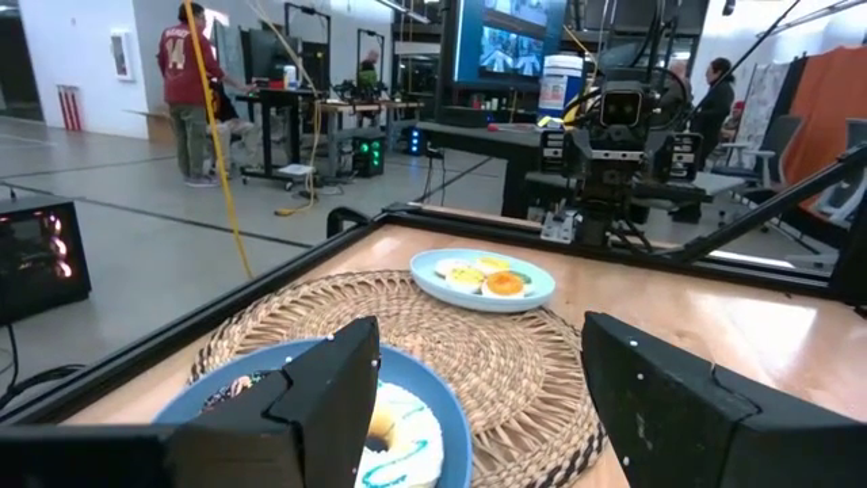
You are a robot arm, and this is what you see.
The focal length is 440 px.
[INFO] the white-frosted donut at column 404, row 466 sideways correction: left 1 inch
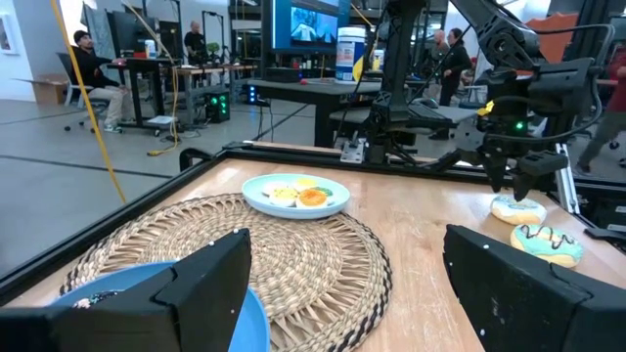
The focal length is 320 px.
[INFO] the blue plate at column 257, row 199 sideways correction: left 4 inches
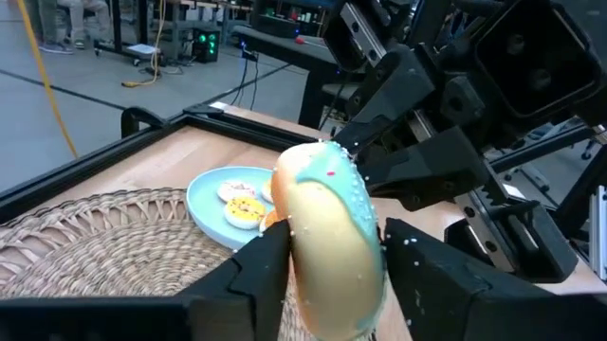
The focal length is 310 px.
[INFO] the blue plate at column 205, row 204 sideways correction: left 5 inches
